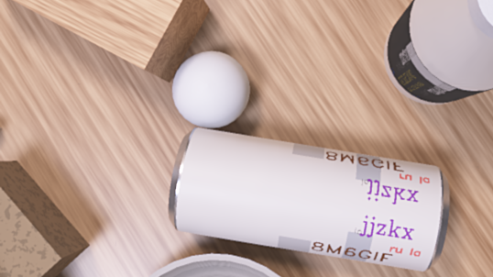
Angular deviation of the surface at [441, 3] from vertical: 26 deg
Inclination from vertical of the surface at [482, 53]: 26 deg
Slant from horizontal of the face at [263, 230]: 41 deg
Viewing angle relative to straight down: 5 deg
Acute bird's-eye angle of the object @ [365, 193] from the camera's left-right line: 9 deg
